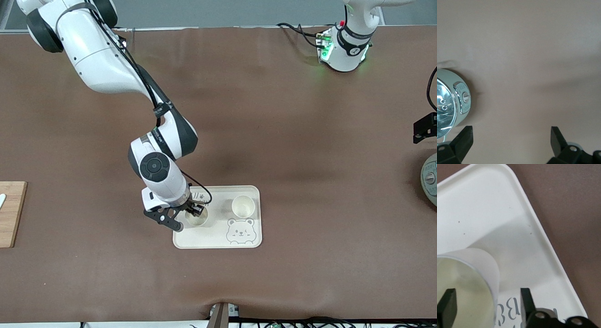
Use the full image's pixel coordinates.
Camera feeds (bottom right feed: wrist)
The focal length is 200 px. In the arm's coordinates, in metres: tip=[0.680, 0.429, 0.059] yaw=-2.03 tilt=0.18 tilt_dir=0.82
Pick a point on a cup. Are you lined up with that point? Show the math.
Cup: pixel (446, 280)
Going straight down, the gripper lands at: (495, 284)
Error right in the image ≈ -0.055 m
Error up in the image ≈ -0.002 m
Image right, in the arm's axes = (cos(yaw), sin(yaw)) = (cos(-2.03), sin(-2.03)) = (-0.443, -0.896)
Image up, in the arm's axes = (-sin(yaw), cos(yaw)) = (0.896, -0.443)
Move = error right × image right + error up × image up = -0.055 × (-0.443, -0.896) + (-0.002) × (0.896, -0.443) = (0.023, 0.050) m
New position = tip + move = (0.680, 0.429) + (0.023, 0.050) = (0.703, 0.479) m
Length of the move = √(0.023² + 0.050²) = 0.055 m
Lined up (within 0.02 m)? 0.055 ≥ 0.02, so no
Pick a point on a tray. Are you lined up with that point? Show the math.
Tray: pixel (463, 214)
Going straight down, the gripper lands at: (495, 284)
Error right in the image ≈ -0.041 m
Error up in the image ≈ 0.069 m
Image right, in the arm's axes = (cos(yaw), sin(yaw)) = (cos(-2.03), sin(-2.03)) = (-0.443, -0.896)
Image up, in the arm's axes = (-sin(yaw), cos(yaw)) = (0.896, -0.443)
Move = error right × image right + error up × image up = -0.041 × (-0.443, -0.896) + 0.069 × (0.896, -0.443) = (0.080, 0.006) m
New position = tip + move = (0.680, 0.429) + (0.080, 0.006) = (0.760, 0.435) m
Length of the move = √(0.080² + 0.006²) = 0.080 m
Lined up (within 0.02 m)? 0.080 ≥ 0.02, so no
